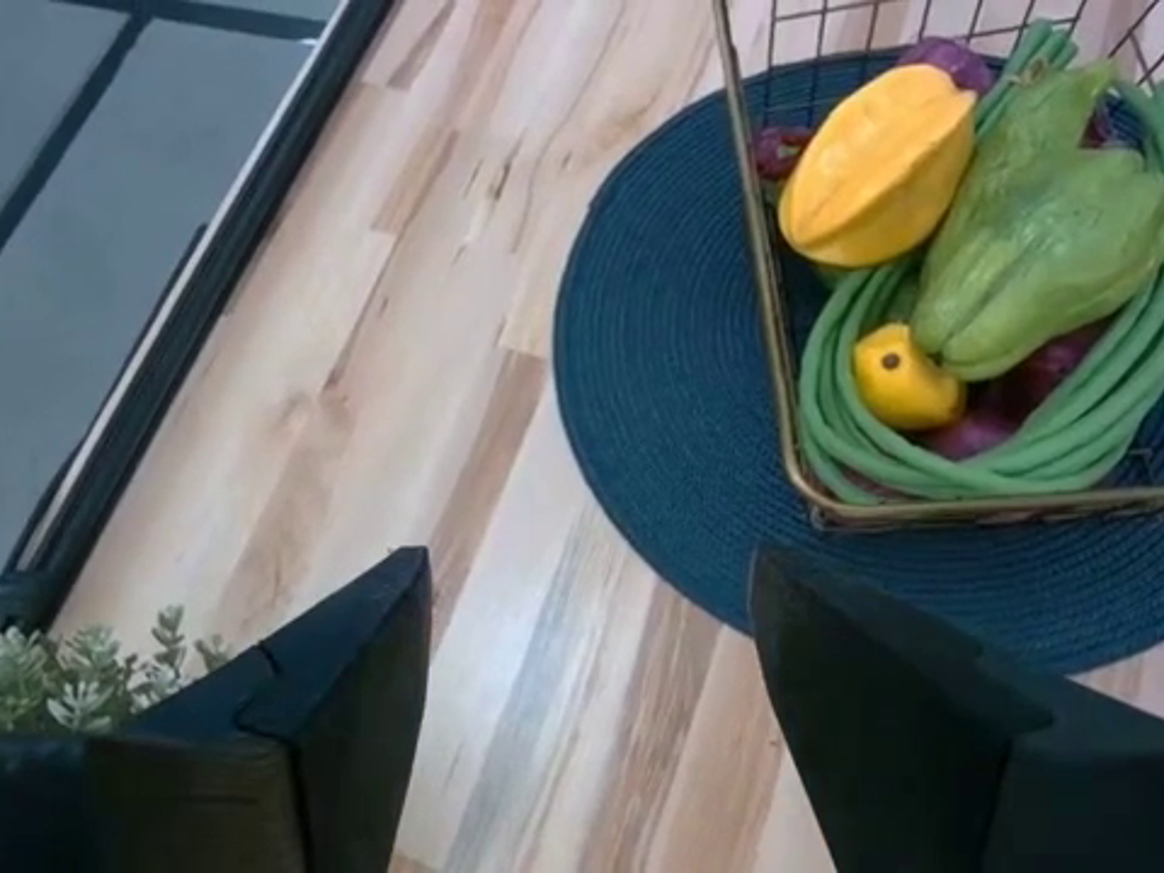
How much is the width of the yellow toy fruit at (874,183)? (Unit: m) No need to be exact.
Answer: ~0.07 m.
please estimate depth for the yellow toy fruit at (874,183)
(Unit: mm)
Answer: ~341 mm.
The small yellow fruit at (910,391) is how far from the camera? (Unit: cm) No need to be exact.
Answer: ~33 cm.
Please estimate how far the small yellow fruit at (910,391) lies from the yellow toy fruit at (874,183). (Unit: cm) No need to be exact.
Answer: ~9 cm.
